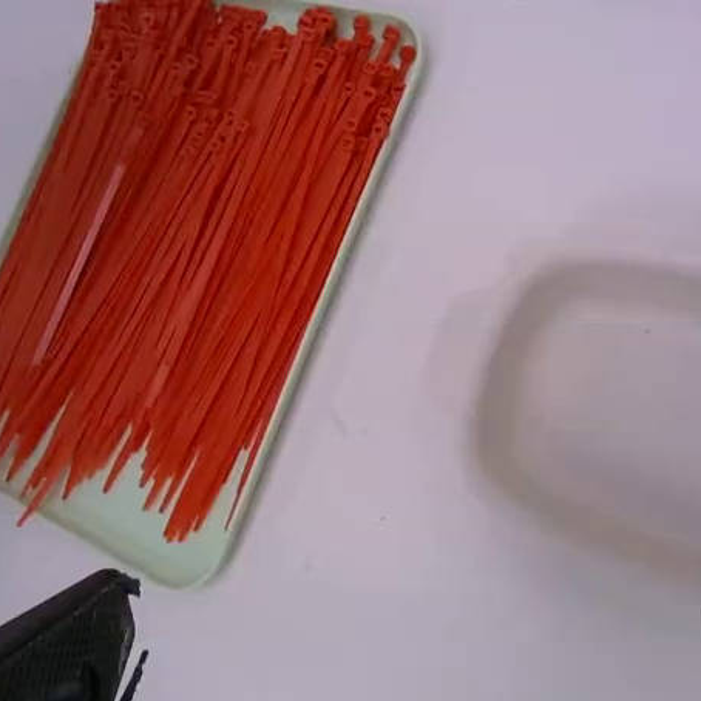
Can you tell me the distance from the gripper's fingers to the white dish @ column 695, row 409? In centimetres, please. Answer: 24.5cm
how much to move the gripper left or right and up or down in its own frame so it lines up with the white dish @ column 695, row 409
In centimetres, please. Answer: 13.5cm right, 7.2cm down
